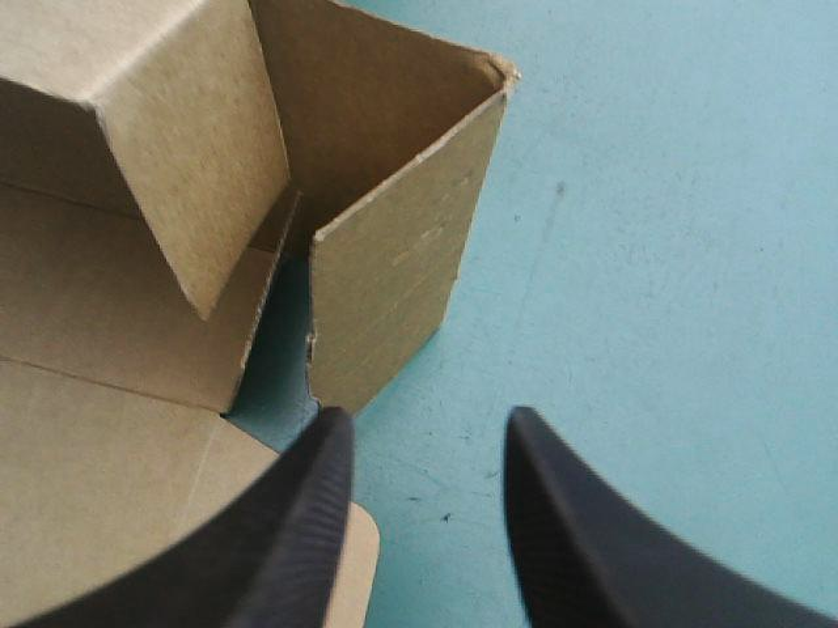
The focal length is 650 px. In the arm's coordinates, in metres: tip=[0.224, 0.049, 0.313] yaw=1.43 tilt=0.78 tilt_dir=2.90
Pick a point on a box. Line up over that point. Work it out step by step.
Box: pixel (190, 143)
Going straight down, the gripper lands at: (370, 525)
Gap right in the image ≈ -0.075 m
Gap up in the image ≈ 0.117 m
Image right, in the arm's axes = (cos(yaw), sin(yaw)) = (cos(1.43), sin(1.43)) = (0.140, 0.990)
Image up, in the arm's axes = (-sin(yaw), cos(yaw)) = (-0.990, 0.140)
Move = gap right * image right + gap up * image up = -0.075 * (0.140, 0.990) + 0.117 * (-0.990, 0.140) = (-0.126, -0.058) m
Goal = tip + move = (0.224, 0.049) + (-0.126, -0.058) = (0.098, -0.009) m
Length of the move = sqrt((-0.126)^2 + (-0.058)^2) = 0.139 m
Already lined up (within 0.02 m)? 0.139 >= 0.02, so no
